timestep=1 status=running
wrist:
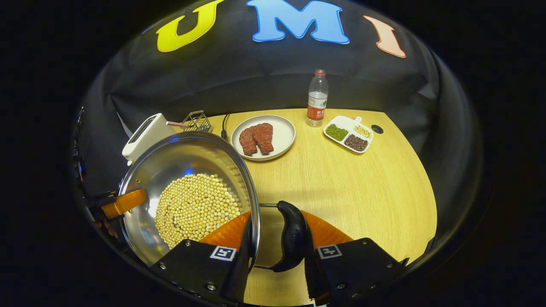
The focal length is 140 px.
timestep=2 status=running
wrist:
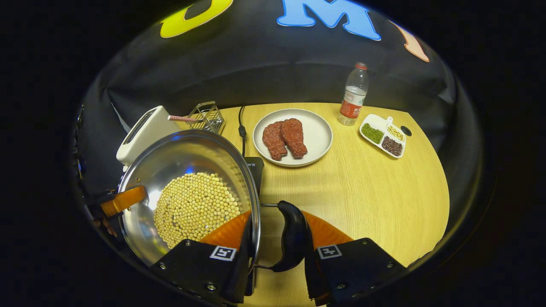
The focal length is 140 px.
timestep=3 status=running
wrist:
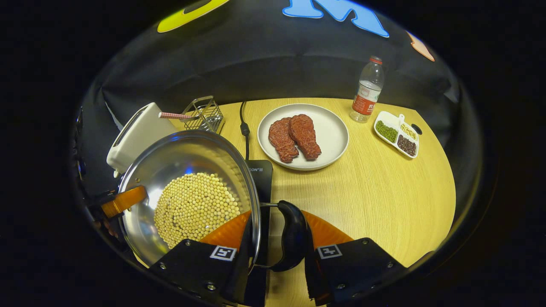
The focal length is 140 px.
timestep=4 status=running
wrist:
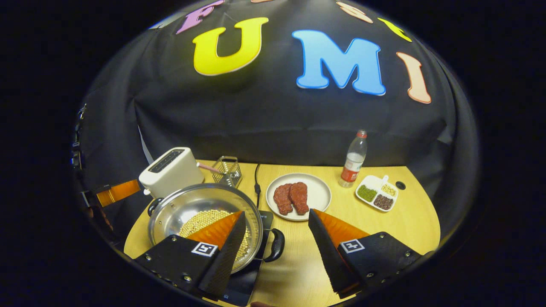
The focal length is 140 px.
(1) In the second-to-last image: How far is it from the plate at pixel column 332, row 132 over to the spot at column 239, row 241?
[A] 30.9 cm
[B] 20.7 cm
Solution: A
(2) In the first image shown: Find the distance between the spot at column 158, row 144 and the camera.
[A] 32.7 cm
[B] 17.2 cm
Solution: B
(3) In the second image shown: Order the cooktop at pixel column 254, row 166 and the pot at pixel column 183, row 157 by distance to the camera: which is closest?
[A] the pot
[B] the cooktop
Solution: A
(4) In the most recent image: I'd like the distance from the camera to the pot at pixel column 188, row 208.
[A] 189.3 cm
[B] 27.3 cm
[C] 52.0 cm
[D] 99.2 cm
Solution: B
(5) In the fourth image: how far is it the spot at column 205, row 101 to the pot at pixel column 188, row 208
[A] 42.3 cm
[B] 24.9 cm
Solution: A
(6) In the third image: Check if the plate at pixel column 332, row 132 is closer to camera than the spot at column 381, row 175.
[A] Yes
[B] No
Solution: B
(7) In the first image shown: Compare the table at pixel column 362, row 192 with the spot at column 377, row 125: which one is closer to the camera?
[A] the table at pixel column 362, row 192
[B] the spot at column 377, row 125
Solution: A
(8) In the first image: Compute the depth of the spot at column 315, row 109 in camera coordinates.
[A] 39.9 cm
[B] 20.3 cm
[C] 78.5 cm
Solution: A
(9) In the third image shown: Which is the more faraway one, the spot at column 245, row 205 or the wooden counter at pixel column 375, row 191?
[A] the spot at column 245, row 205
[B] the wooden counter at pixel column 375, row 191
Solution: B
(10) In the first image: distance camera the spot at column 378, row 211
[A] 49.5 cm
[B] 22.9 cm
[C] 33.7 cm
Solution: B
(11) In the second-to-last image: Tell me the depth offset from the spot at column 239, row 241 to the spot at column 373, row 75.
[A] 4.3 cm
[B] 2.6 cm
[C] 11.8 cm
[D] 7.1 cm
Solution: C
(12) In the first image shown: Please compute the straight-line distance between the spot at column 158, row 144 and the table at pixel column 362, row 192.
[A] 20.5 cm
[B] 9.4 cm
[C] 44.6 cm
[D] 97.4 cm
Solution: C
